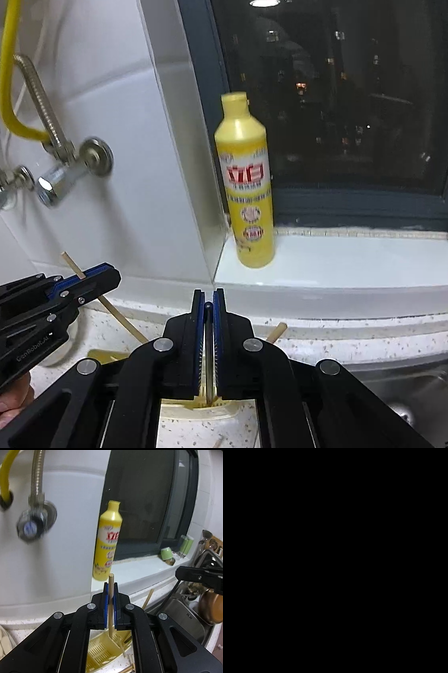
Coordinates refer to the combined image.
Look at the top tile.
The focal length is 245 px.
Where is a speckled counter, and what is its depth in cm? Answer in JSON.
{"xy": [334, 343], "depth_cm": 36.5}
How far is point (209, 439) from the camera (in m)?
0.285
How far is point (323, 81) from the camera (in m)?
0.248
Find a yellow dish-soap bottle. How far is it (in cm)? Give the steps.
Pixel: (249, 187)
Opposite edges: (223, 182), (269, 178)
Size in the image = √((269 - 223)² + (182 - 178)²) = 46 px
True size ≈ 5.5 cm
Distance = focal length · true size / size in the image = 245 · 5.5 / 46 = 29.3 cm
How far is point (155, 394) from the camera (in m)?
0.061
